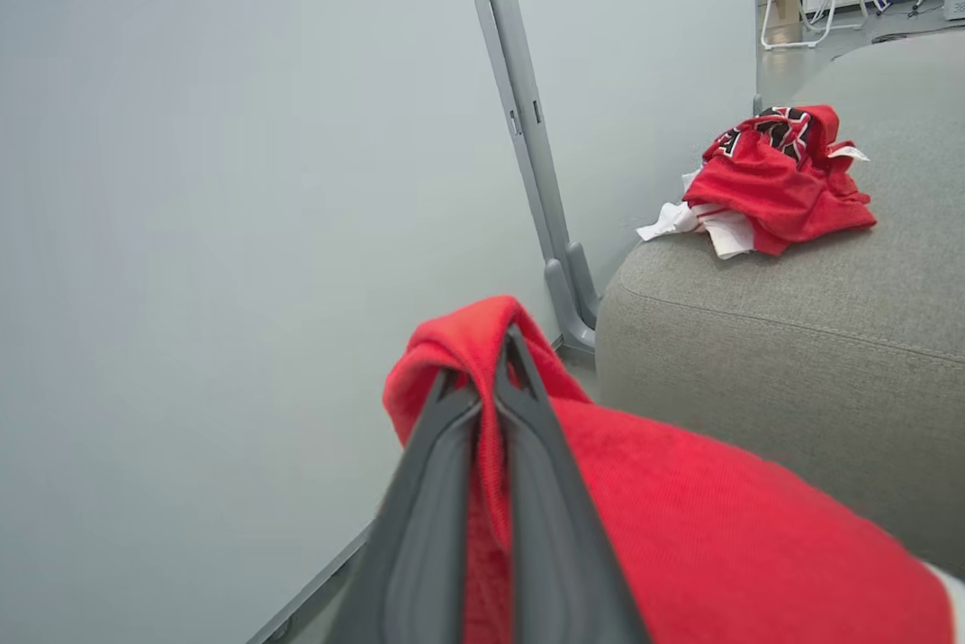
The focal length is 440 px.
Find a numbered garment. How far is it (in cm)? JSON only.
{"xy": [776, 181], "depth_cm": 38.2}
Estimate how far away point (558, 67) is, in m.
0.725
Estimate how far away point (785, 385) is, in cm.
37.7
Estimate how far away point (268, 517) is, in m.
0.537
